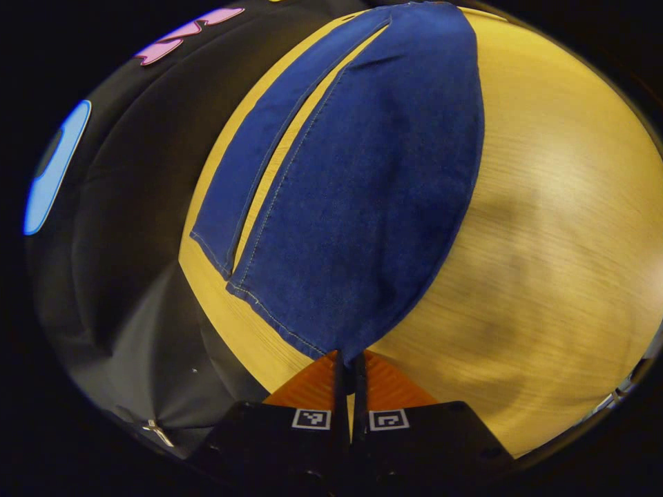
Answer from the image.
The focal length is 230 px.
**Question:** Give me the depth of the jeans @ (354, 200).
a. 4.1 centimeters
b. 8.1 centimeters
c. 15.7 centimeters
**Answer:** c. 15.7 centimeters

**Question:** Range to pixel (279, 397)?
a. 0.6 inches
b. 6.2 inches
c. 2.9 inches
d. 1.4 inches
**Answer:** c. 2.9 inches

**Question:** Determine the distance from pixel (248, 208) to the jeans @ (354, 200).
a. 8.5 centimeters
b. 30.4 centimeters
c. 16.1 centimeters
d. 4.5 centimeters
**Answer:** c. 16.1 centimeters

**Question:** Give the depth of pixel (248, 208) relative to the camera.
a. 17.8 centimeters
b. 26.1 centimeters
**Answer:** b. 26.1 centimeters

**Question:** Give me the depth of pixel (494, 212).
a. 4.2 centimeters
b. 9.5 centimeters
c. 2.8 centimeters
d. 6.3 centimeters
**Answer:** b. 9.5 centimeters

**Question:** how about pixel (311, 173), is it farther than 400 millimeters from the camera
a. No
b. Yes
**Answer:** a. No

